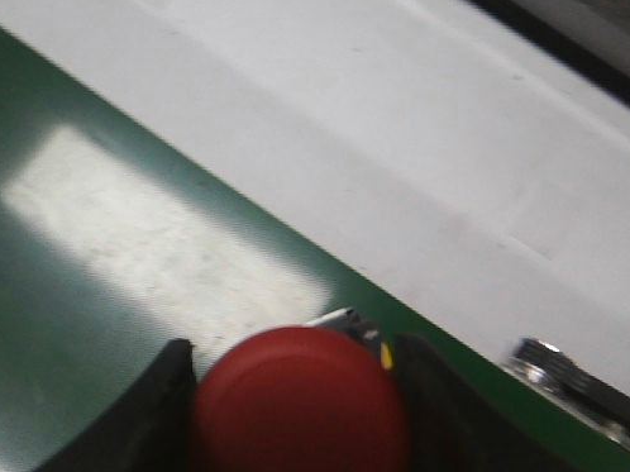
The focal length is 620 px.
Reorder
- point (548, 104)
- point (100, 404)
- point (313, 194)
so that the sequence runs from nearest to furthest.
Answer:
1. point (100, 404)
2. point (313, 194)
3. point (548, 104)

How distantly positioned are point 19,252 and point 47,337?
3.9 cm

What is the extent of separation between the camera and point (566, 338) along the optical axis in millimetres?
341

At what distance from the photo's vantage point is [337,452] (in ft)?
0.307

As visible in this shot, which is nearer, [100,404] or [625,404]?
[100,404]

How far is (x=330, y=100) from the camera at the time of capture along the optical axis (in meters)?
0.360

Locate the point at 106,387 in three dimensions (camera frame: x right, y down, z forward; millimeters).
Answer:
(-84, 61, 251)

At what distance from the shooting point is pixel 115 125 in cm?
27.5

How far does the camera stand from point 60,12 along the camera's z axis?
0.356m

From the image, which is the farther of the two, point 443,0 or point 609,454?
point 443,0

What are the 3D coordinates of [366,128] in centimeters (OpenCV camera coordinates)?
(2.9, -6.2, 35.8)

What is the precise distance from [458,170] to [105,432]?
30.3cm

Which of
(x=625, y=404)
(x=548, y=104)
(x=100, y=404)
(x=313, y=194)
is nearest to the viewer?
(x=100, y=404)

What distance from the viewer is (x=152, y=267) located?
0.263m

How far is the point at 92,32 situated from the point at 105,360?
0.663 ft

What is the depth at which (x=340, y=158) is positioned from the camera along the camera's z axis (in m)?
0.352

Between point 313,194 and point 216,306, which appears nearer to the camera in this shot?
point 216,306

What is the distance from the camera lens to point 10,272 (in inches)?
10.19

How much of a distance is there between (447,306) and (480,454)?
0.269 m

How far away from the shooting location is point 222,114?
0.352 m

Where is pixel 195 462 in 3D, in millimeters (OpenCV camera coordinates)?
(-18, 35, 97)

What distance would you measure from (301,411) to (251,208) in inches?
7.10
